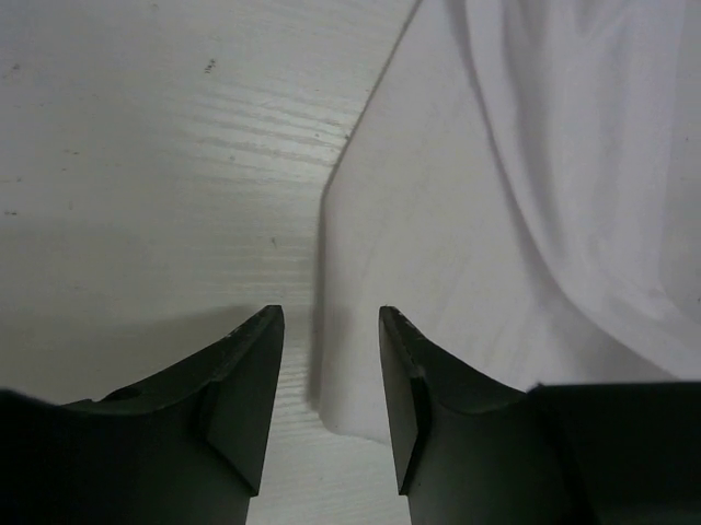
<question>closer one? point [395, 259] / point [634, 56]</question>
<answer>Looks like point [395, 259].</answer>
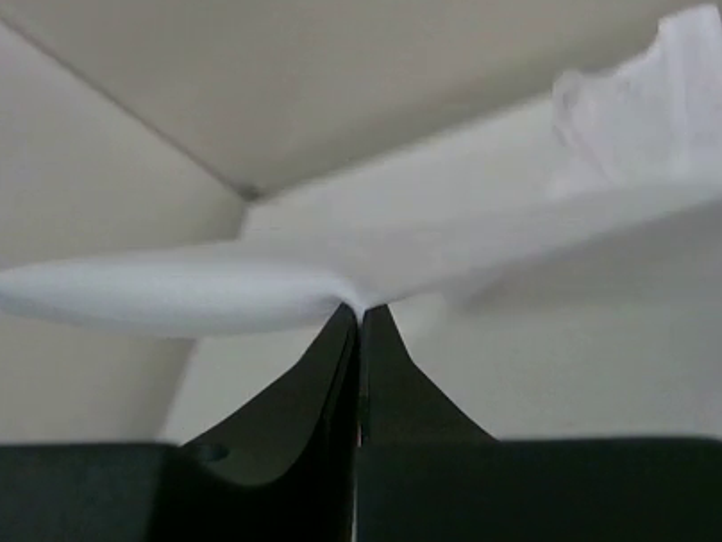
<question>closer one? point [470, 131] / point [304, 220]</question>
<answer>Looks like point [470, 131].</answer>
